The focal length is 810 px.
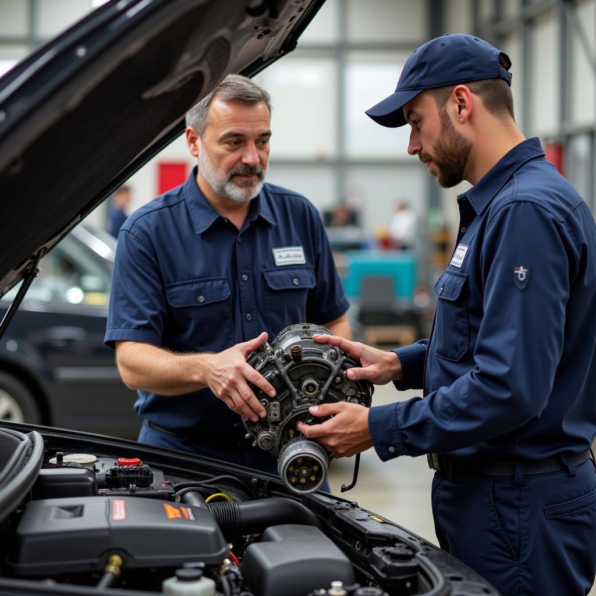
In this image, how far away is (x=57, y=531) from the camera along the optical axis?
4.46ft

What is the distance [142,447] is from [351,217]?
505 inches

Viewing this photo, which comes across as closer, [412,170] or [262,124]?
[262,124]

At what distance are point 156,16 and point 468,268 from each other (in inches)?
32.4

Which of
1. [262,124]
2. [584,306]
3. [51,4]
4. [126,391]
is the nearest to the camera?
[584,306]

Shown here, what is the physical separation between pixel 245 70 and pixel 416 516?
316 cm

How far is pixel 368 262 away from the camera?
35.2 ft

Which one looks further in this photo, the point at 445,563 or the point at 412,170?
the point at 412,170

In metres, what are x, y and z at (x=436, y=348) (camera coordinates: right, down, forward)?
(0.31, 0.11, 1.78)

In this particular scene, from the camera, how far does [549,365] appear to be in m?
1.50

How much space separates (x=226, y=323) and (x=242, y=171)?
0.45m

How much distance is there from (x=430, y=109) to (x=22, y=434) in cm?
116

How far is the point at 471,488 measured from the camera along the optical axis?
170 centimetres

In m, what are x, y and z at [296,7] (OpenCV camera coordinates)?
(0.00, -0.63, 1.73)

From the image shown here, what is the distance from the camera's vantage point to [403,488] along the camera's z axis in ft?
17.0

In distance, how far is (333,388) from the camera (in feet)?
5.96

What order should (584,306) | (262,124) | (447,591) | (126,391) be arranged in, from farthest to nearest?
(126,391)
(262,124)
(584,306)
(447,591)

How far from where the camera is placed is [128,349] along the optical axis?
2.26 metres

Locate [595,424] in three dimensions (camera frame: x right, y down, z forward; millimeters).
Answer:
(650, 275, 1758)

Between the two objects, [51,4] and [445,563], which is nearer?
[445,563]

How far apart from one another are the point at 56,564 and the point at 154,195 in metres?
14.9

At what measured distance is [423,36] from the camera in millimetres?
16500

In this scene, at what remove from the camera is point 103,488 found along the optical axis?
1.85 meters
